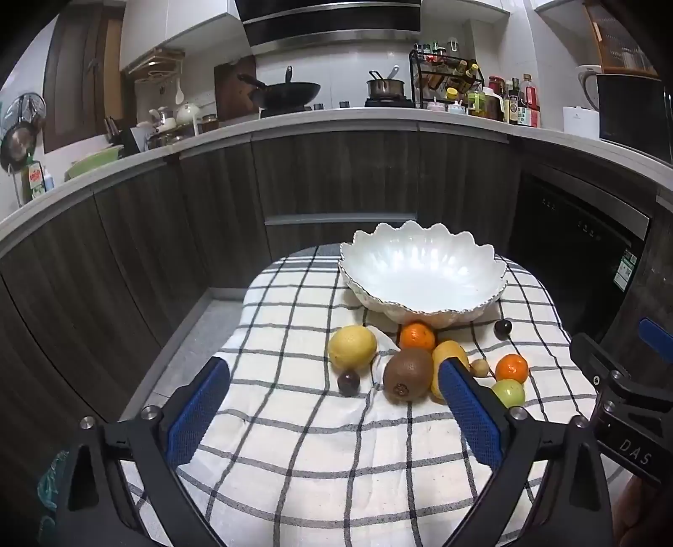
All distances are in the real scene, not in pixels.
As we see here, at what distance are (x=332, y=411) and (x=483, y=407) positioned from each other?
0.22 metres

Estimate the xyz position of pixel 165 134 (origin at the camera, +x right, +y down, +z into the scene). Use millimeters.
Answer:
(-994, -905, 1099)

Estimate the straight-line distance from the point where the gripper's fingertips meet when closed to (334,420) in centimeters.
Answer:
16.5

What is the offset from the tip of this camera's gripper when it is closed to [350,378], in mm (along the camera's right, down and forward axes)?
(19, 68, 145)

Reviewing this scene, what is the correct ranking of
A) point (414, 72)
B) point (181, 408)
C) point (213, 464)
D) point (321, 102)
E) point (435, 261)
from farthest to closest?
1. point (321, 102)
2. point (414, 72)
3. point (435, 261)
4. point (213, 464)
5. point (181, 408)

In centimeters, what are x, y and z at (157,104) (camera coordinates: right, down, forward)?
(-110.1, -114.1, 103.4)

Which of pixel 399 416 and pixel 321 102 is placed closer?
pixel 399 416

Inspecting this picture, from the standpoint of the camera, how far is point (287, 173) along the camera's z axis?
0.87m

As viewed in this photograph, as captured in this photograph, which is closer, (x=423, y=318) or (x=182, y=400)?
(x=182, y=400)

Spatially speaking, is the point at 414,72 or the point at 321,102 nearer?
the point at 414,72

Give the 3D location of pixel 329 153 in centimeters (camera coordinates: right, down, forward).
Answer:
(-1.4, -46.1, 81.5)

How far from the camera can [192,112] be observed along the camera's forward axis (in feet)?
3.54

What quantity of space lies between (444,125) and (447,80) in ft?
1.69

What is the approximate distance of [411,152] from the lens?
77.3 centimetres

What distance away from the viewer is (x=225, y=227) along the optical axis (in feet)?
3.35

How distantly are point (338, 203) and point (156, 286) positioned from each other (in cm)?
77.9

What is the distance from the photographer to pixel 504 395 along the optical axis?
208 millimetres

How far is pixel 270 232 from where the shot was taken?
1.01 m

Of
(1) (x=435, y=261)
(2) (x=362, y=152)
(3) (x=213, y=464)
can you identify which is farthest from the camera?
(2) (x=362, y=152)

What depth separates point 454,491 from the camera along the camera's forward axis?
0.545 ft

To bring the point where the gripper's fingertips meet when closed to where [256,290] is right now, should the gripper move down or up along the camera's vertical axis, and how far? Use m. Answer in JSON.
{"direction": "up", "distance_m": 0.027}

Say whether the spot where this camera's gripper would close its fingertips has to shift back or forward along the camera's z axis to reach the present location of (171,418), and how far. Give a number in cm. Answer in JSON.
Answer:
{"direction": "back", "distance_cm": 7.0}

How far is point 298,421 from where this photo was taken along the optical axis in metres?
0.25

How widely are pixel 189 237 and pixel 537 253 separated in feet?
4.61

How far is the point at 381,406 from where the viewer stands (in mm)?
263

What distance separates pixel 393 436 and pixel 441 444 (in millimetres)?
52

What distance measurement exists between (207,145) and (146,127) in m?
0.77
